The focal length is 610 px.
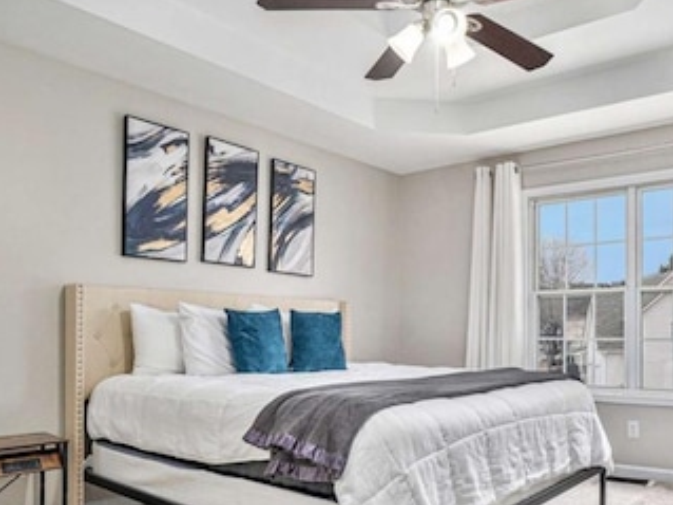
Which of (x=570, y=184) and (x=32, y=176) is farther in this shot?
(x=570, y=184)

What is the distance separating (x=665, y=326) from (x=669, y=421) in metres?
0.68

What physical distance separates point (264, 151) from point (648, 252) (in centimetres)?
292

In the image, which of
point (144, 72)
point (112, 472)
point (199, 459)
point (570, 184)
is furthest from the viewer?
point (570, 184)

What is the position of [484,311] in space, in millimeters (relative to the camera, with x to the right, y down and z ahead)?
(1228, 491, 4882)

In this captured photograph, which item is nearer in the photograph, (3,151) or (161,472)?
(161,472)

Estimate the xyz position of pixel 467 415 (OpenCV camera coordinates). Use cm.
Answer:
(53, 65, 233)

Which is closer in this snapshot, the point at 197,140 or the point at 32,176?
the point at 32,176

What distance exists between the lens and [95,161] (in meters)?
3.86

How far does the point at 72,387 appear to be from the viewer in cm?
353

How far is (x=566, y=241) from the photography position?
4.76 meters

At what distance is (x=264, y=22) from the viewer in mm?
3810

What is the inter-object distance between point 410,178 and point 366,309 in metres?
1.32

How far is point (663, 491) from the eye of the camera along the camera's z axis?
3.62 m

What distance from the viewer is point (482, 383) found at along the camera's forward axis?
2.79 m

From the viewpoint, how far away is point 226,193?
14.5 feet

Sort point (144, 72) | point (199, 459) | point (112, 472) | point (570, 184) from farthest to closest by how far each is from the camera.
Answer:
point (570, 184) > point (144, 72) > point (112, 472) > point (199, 459)

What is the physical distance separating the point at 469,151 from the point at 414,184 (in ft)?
2.70

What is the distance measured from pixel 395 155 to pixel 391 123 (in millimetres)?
598

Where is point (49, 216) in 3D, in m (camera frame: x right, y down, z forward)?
(-1.52, -0.17, 3.65)

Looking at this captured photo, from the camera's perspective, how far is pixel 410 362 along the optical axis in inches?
220

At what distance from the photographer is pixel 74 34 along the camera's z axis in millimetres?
3448

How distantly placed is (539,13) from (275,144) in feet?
6.89
